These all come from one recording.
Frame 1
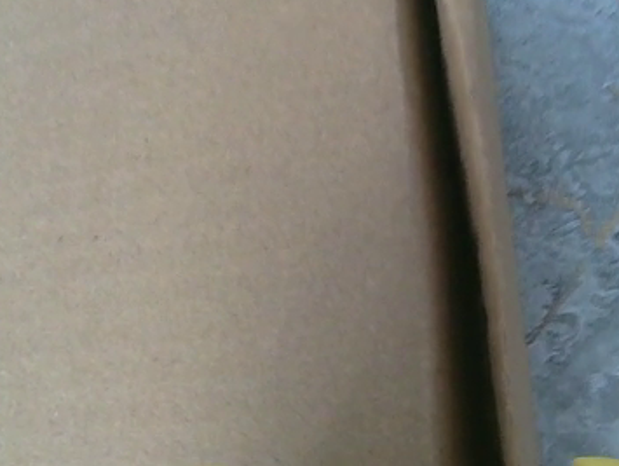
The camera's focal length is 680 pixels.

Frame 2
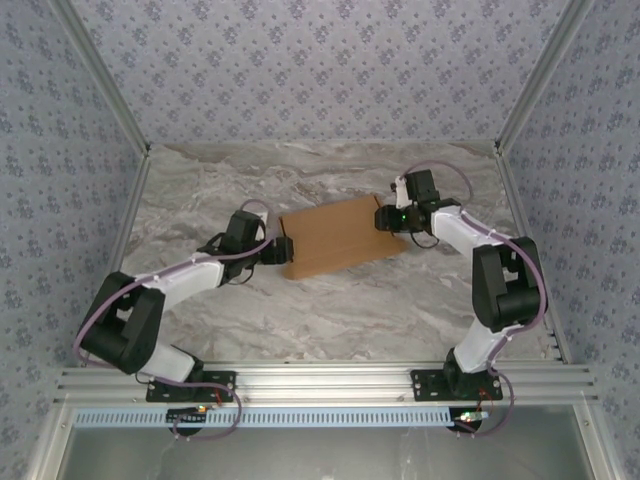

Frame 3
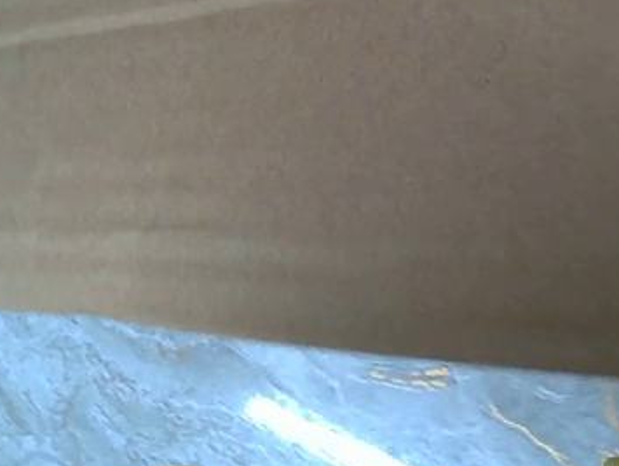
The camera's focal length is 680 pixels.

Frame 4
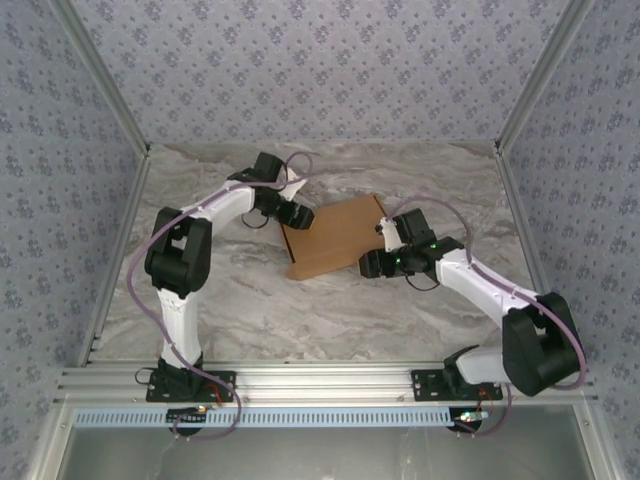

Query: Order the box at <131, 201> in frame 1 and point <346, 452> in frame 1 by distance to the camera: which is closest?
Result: Point <346, 452> in frame 1
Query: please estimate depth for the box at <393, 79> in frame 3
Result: Around 17.9cm
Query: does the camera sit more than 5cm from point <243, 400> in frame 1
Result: Yep
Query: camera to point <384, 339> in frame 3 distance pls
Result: Around 18.0cm
